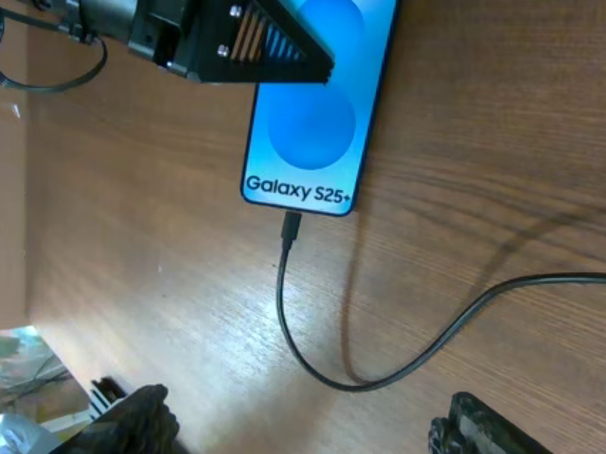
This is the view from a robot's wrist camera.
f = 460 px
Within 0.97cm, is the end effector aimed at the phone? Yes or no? No
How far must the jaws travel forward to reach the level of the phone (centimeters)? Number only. 22.8
